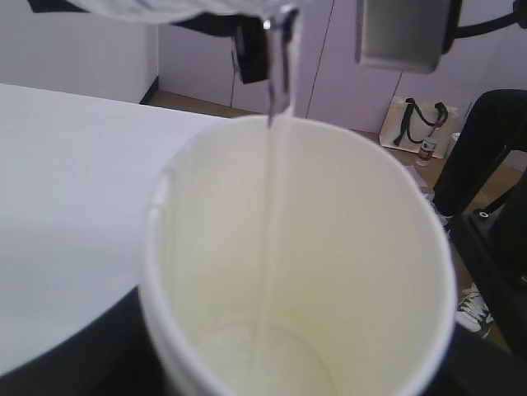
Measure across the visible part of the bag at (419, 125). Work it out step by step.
Actual size ~ 33.9 cm
Endpoints: (385, 118), (453, 133)
Size in pixels = sqrt((453 - 385)**2 + (133 - 118)**2) = 70 px
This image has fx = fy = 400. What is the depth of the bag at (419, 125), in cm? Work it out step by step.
Depth = focal length * actual size / size in pixels = 400 * 33.9 / 70 = 193.7 cm
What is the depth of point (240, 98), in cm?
205.1
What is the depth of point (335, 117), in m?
2.113
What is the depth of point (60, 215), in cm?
31.3
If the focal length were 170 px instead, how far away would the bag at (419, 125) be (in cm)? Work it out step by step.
Depth = focal length * actual size / size in pixels = 170 * 33.9 / 70 = 82.3 cm
